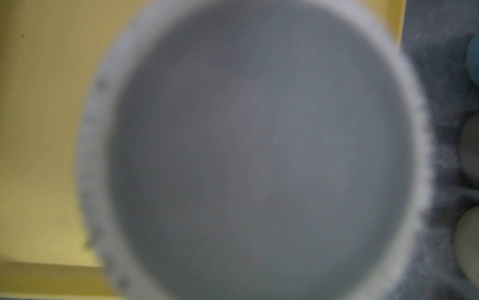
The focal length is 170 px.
How far do the arm's fingertips sit from the yellow tray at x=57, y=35? Answer in centimeters. Round it. Answer in a sentence. Distance from the claw tips to the yellow tray is estimated at 17 cm.
